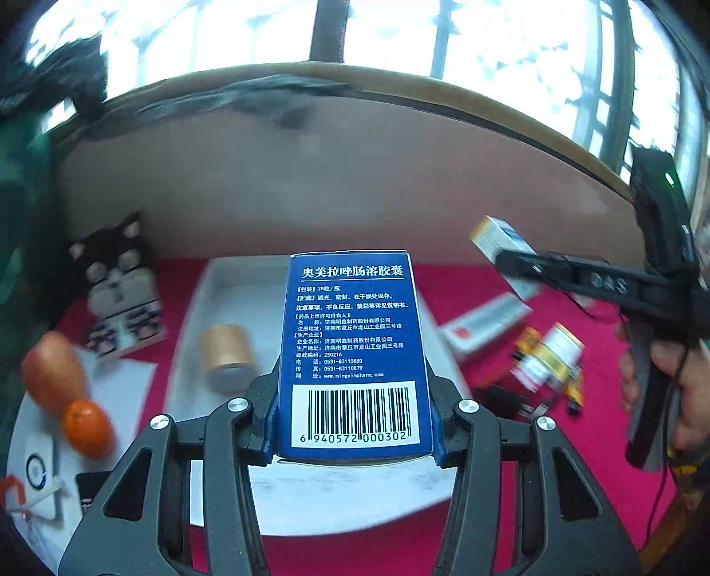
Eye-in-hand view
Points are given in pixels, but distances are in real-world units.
What's the as-the-crow-flies distance from the spot at (243, 379) to the spot at (179, 123)? Roughly is fine.
Answer: Approximately 316 mm.
What distance separates the spot at (497, 251) from the spot at (170, 137)? Roughly is fine.
Answer: Approximately 389 mm.
depth check: the spot at (497, 251) beyond the spot at (170, 137)? Write 1 for yes and 0 for no.
Answer: 0
From where this photo was taken, how far away is the spot at (179, 123)? Roughly is fine.
Answer: Approximately 248 mm.
I'd like the distance from the camera to the spot at (243, 379). Roughly is fine.
Answer: Approximately 217 mm.
